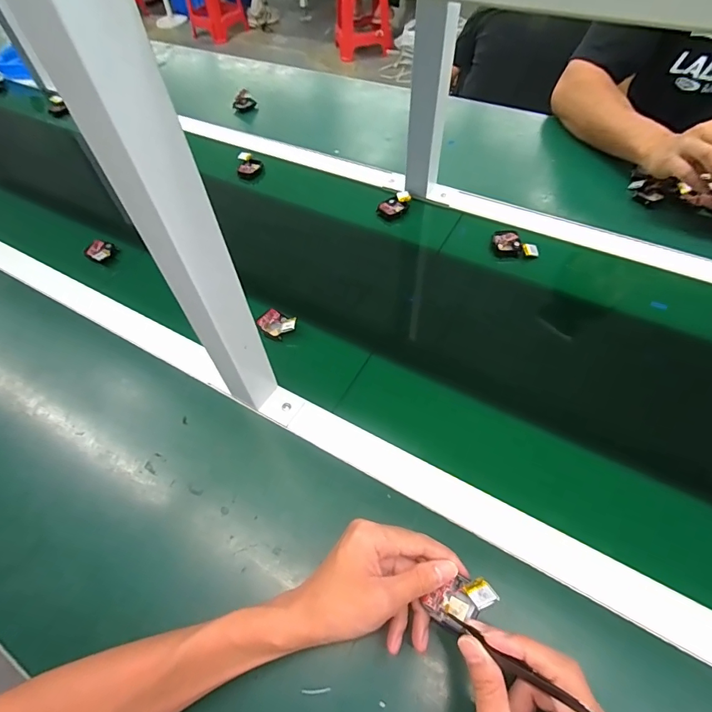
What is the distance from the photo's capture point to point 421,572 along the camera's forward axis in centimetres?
31.7

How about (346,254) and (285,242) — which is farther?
(346,254)

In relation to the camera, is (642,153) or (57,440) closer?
(57,440)

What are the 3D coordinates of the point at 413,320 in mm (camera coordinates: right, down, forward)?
(132, -80, 977)

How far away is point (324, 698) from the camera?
31.5 cm

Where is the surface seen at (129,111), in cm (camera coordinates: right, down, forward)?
(-11.8, -12.6, 21.7)

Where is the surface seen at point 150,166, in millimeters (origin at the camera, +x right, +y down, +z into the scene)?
(-119, -108, 239)

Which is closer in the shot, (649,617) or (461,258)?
(649,617)

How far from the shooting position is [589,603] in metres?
0.340

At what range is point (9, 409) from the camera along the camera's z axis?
1.568 ft

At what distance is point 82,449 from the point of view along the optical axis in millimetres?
442

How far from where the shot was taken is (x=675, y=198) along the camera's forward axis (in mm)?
639

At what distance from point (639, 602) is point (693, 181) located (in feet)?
1.740

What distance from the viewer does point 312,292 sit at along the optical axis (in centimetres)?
60.3

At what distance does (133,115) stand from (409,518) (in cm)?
37.2

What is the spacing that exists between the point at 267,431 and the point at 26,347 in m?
0.349

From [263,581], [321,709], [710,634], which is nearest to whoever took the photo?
[321,709]

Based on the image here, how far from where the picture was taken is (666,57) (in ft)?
2.452

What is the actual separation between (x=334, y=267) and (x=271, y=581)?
41.5cm

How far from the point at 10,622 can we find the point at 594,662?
1.642 feet

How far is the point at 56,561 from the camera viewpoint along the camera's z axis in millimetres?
379

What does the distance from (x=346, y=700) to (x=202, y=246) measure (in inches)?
14.52

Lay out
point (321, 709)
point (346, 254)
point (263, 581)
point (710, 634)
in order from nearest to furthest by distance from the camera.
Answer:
1. point (321, 709)
2. point (263, 581)
3. point (710, 634)
4. point (346, 254)
